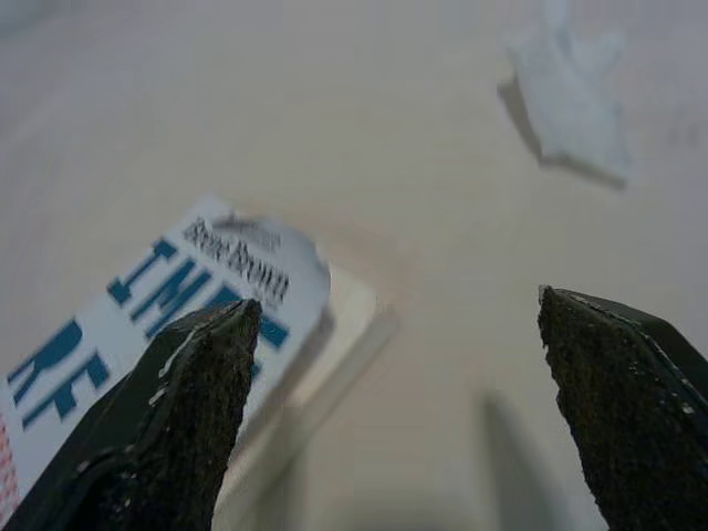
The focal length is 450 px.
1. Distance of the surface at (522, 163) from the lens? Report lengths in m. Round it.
0.21 meters
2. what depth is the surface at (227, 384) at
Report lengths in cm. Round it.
9 centimeters
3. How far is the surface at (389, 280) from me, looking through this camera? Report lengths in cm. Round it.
19 centimeters
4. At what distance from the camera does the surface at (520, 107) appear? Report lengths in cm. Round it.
23 centimeters
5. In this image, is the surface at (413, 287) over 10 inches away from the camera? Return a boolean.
false
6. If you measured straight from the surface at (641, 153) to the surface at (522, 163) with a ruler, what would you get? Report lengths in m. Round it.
0.05 meters
